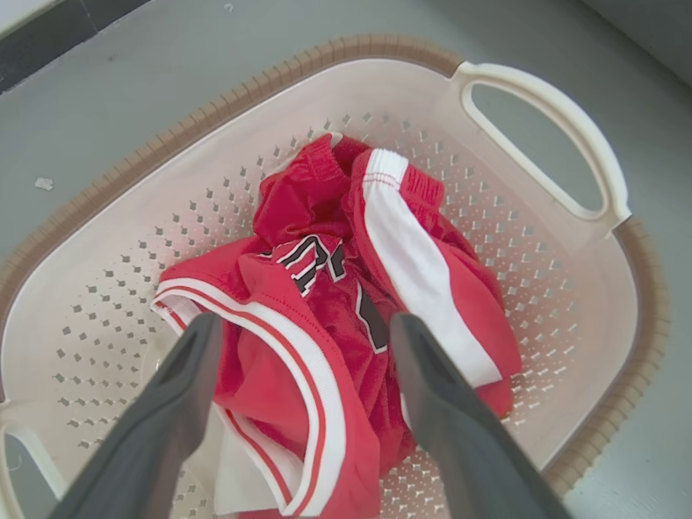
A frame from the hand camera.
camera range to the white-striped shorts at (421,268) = 21.6 cm
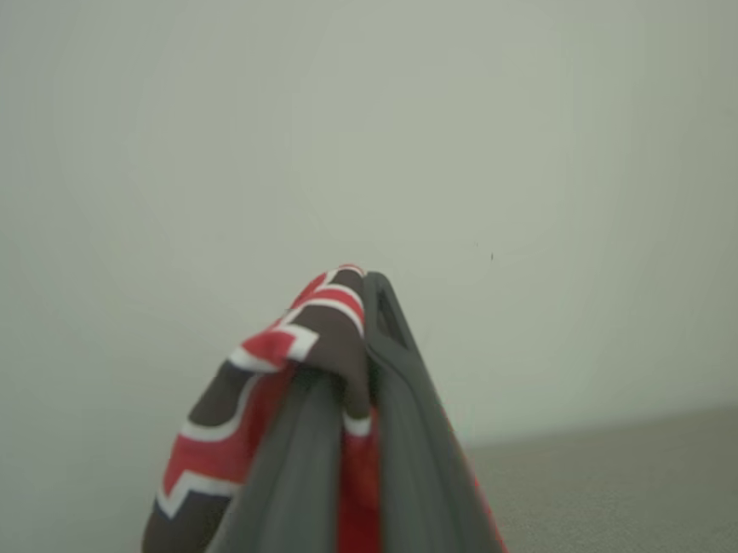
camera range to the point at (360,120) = 44.6 cm
